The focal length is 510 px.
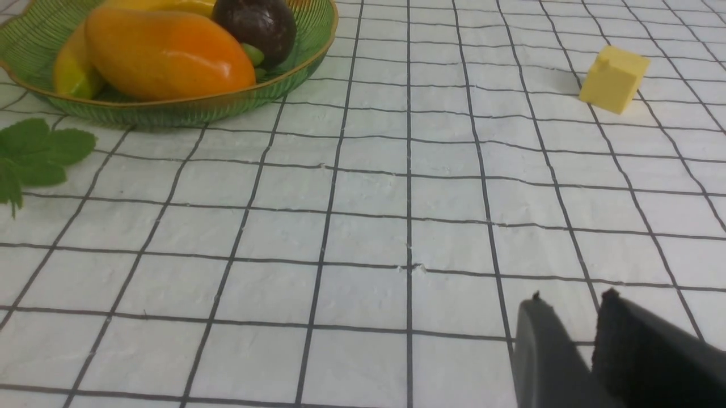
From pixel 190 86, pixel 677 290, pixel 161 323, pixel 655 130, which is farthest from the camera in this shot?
pixel 655 130

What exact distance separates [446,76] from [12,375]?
35.6cm

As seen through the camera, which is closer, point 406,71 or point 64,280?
point 64,280

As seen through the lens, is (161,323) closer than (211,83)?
Yes

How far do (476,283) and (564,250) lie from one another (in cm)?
6.0

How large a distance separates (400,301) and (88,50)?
27.8 centimetres

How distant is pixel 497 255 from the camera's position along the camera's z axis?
0.289 m

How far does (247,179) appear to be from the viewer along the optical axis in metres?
0.326

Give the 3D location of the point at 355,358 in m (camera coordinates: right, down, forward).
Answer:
(-0.008, 0.068, 0.239)

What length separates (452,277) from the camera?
27.6cm

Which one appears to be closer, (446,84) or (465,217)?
(465,217)

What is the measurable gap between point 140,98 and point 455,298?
9.94 inches

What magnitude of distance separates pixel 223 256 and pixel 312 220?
54 millimetres

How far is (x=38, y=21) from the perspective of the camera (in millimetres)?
412

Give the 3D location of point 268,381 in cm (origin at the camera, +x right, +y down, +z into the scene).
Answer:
(-4.7, 7.5, 22.9)

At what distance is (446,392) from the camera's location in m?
0.229

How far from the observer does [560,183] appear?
13.28 inches

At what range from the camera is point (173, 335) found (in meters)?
0.244

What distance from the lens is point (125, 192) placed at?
12.31 inches

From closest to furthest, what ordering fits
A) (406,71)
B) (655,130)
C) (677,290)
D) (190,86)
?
(677,290) < (190,86) < (655,130) < (406,71)

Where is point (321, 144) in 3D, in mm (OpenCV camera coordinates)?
(-36, -48, 356)

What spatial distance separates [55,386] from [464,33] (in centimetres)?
42.8

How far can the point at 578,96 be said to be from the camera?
0.416 metres
